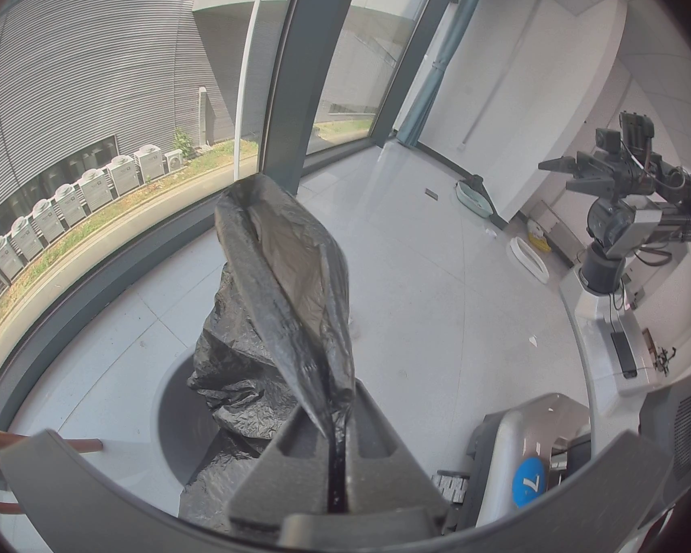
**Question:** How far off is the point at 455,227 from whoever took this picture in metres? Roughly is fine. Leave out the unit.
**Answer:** 1.3

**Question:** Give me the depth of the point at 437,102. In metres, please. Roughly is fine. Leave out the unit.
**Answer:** 2.0

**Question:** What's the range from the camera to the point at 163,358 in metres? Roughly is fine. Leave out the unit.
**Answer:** 0.3

